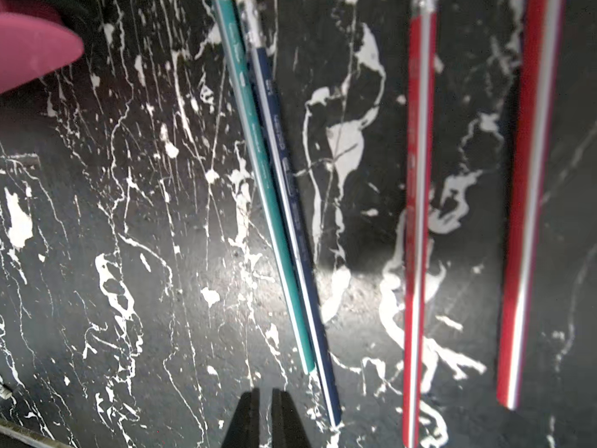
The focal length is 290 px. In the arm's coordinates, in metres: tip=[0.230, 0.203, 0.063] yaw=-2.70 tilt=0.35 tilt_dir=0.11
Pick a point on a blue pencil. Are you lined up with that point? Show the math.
Blue pencil: pixel (325, 376)
Going straight down, the gripper lands at: (301, 320)
Error right in the picture ≈ 0.014 m
Error up in the picture ≈ -0.030 m
Picture right, in the arm's axes = (cos(yaw), sin(yaw)) = (cos(-2.70), sin(-2.70)) = (-0.904, -0.427)
Picture up, in the arm's axes = (-sin(yaw), cos(yaw)) = (0.427, -0.904)
Move = error right × picture right + error up × picture up = 0.014 × (-0.904, -0.427) + (-0.030) × (0.427, -0.904) = (-0.025, 0.021) m
New position = tip + move = (0.230, 0.203) + (-0.025, 0.021) = (0.205, 0.224) m
Length of the move = √((-0.025)² + 0.021²) = 0.033 m
Lined up (within 0.02 m)? 0.033 ≥ 0.02, so no
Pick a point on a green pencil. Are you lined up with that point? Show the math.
Green pencil: pixel (263, 171)
Going straight down, the gripper lands at: (301, 320)
Error right in the picture ≈ -0.019 m
Error up in the picture ≈ 0.065 m
Picture right, in the arm's axes = (cos(yaw), sin(yaw)) = (cos(-2.70), sin(-2.70)) = (-0.904, -0.427)
Picture up, in the arm's axes = (-sin(yaw), cos(yaw)) = (0.427, -0.904)
Move = error right × picture right + error up × picture up = -0.019 × (-0.904, -0.427) + 0.065 × (0.427, -0.904) = (0.045, -0.051) m
New position = tip + move = (0.230, 0.203) + (0.045, -0.051) = (0.275, 0.152) m
Length of the move = √(0.045² + (-0.051)²) = 0.068 m
Lined up (within 0.02 m)? 0.068 ≥ 0.02, so no
